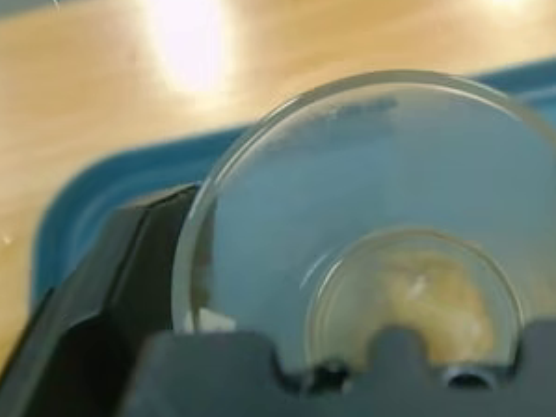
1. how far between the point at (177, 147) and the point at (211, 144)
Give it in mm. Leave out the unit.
12
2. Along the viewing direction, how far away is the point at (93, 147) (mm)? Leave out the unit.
240
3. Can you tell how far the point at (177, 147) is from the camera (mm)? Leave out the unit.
220
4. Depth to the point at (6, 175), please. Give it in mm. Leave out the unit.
245
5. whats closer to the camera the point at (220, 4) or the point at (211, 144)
point at (211, 144)
